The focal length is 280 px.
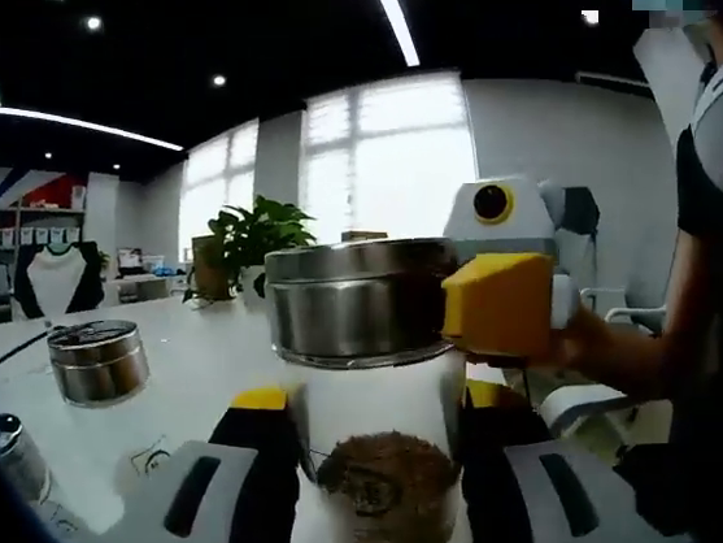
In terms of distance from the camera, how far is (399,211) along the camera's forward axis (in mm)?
2359

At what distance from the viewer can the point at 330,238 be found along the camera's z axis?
2.601m

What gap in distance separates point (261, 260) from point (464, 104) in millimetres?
2315

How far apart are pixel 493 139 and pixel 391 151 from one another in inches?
37.35

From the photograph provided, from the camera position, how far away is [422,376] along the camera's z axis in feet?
0.215

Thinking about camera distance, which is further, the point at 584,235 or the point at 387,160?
the point at 387,160

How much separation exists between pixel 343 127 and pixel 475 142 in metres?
1.308

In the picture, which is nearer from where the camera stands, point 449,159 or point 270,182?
point 449,159

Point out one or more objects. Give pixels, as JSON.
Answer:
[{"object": "clear glass bottle", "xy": [375, 442]}]

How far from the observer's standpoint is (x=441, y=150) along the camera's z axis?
2183 mm

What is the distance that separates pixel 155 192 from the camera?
3749 millimetres

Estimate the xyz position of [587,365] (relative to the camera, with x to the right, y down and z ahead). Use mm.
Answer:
(170, 74, 145)

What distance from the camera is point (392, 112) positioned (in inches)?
90.72

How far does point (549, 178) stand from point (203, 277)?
250.5 centimetres

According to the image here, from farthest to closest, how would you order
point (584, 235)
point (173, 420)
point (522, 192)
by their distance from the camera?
1. point (584, 235)
2. point (173, 420)
3. point (522, 192)

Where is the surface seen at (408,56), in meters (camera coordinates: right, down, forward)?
(0.357, -1.800, 1.743)

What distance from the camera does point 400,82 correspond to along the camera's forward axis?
2248mm

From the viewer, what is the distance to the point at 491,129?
77.44 inches
